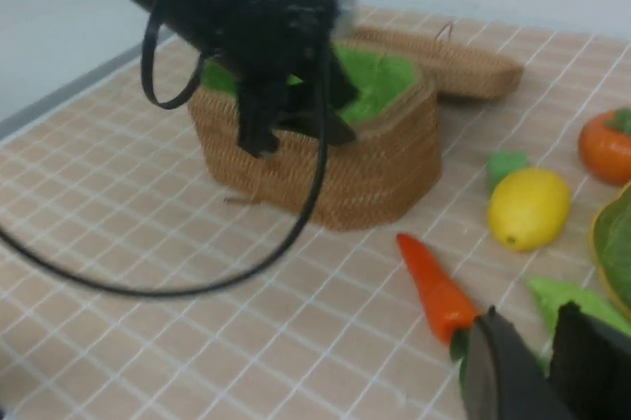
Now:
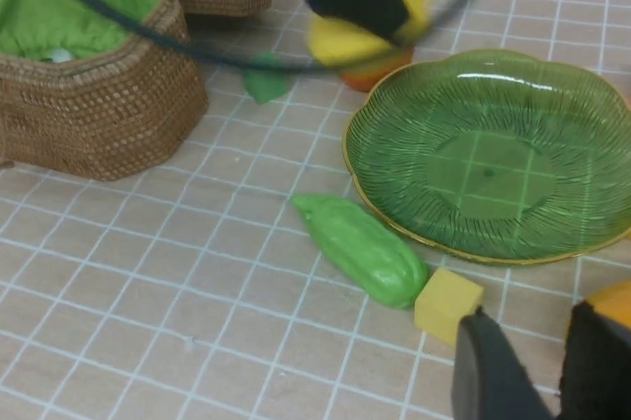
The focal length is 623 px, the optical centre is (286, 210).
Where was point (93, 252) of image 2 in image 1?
[318, 292]
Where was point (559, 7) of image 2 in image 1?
out of view
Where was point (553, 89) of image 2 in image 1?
out of view
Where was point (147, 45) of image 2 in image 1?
[400, 117]
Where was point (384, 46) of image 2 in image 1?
moved
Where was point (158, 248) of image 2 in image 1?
[379, 301]
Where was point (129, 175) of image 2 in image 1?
[359, 229]
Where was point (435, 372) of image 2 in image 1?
out of view
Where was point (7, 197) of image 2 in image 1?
[249, 231]
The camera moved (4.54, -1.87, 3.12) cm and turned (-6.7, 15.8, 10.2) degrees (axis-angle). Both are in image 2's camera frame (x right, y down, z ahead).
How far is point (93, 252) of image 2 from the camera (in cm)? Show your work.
In image 1: (318, 292)
Lens distortion: small
Without the rotation = (318, 292) rotated by (6.7, -15.8, -10.2) degrees = (153, 228)
Disparity in x = 153 - 93 = 60 px
Pixels from centre = 153 - 286 = -133 px
Depth = (focal length * move right - pixels from centre * move ahead) / disparity = (623 * 4.54 - (-133) * 3.12) / 60 = (2828.42 - (-414.96)) / 60 = 3243.38 / 60 = 54.1 cm
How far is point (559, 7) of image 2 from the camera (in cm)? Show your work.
In image 1: out of view, so can't triangulate
Depth: about 68.5 cm
